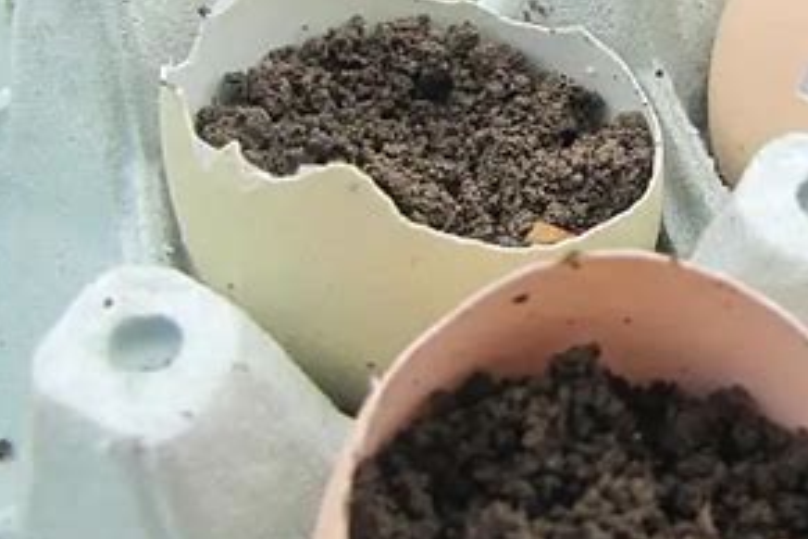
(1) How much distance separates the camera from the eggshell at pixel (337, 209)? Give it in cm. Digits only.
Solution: 21.3
